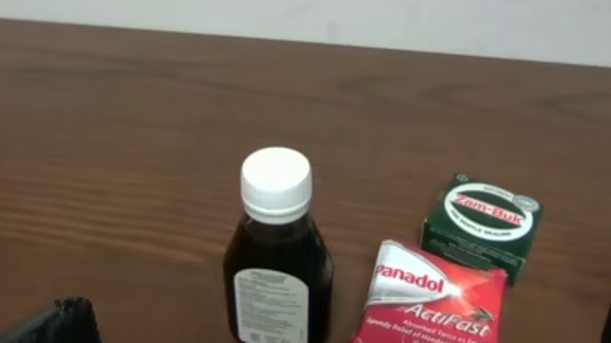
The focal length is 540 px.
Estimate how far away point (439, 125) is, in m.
0.478
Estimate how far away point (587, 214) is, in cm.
38.3
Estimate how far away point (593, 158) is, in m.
0.445
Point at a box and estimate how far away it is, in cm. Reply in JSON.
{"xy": [483, 220], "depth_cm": 32.9}
